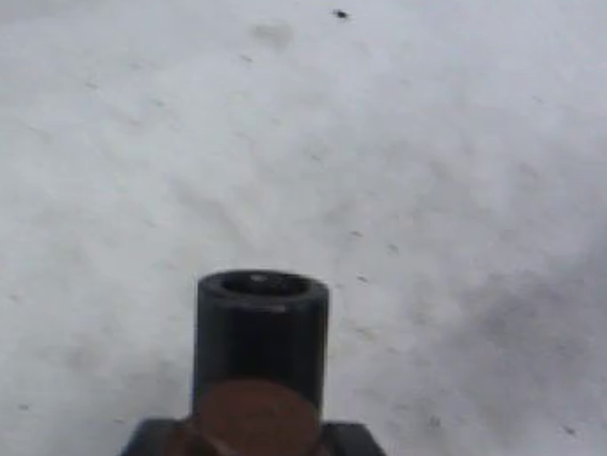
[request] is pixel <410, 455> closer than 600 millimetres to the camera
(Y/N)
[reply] Y
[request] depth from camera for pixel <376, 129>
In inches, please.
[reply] 11.3 inches.
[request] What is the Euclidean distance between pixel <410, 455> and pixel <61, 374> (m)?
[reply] Around 0.092 metres.
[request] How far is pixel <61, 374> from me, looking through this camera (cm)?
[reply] Its depth is about 19.8 centimetres.
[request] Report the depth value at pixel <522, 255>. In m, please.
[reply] 0.286 metres.
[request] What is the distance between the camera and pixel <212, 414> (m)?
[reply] Pixel <212, 414> sits about 0.095 metres away.
